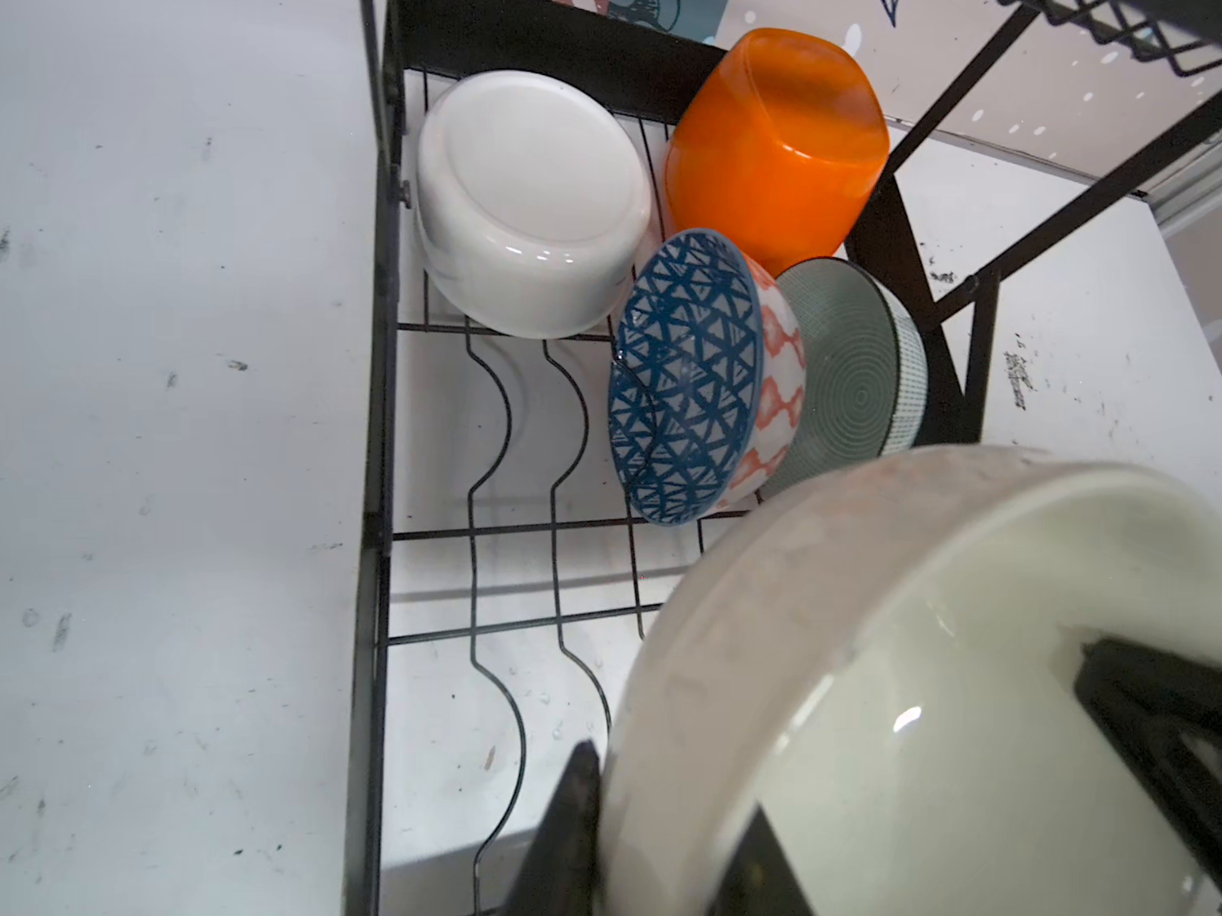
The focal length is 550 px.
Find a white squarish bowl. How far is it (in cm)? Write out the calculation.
Pixel: (538, 199)
Endpoints: (482, 324), (566, 84)
Size in pixels = √((566 - 482)² + (324 - 84)²) = 254 px
Actual size ≈ 11.0 cm
Depth = focal length × actual size / size in pixels = 550 × 11.0 / 254 = 23.8 cm
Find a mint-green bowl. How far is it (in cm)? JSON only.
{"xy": [852, 368], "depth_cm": 24.1}
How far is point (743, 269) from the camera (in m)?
0.196
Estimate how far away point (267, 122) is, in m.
0.285
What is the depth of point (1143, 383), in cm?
47.7
